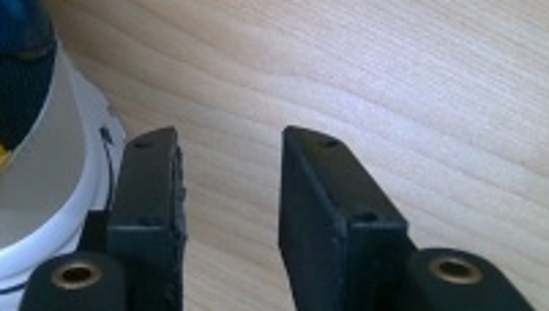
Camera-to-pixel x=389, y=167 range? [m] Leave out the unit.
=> 0.222
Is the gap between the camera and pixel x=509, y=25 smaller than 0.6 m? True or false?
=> true
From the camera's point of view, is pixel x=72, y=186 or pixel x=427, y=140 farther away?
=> pixel x=427, y=140
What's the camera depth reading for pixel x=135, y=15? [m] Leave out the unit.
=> 0.220
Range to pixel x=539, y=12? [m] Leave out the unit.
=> 0.246
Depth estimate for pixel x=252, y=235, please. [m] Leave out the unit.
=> 0.208
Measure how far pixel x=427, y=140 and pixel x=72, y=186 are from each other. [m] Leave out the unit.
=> 0.130
